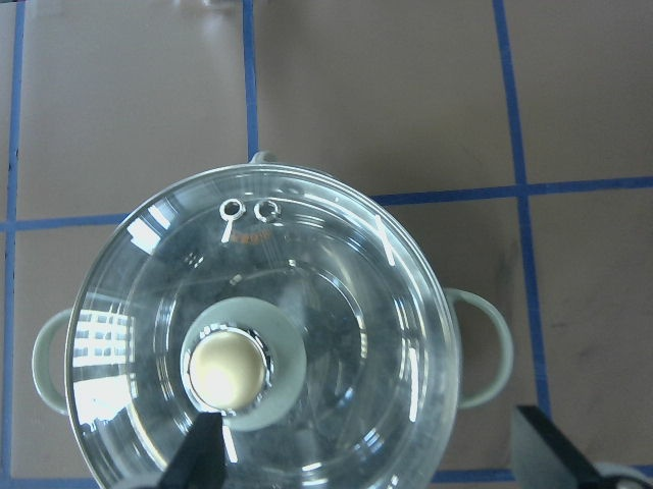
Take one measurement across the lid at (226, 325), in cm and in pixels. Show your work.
Real size ≈ 24.3 cm
Endpoints: (72, 324), (454, 327)
Size in pixels = sqrt((454 - 72)^2 + (327 - 324)^2) = 382 px
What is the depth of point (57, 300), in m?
0.45
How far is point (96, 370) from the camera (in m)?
0.31
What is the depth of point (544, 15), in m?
0.44
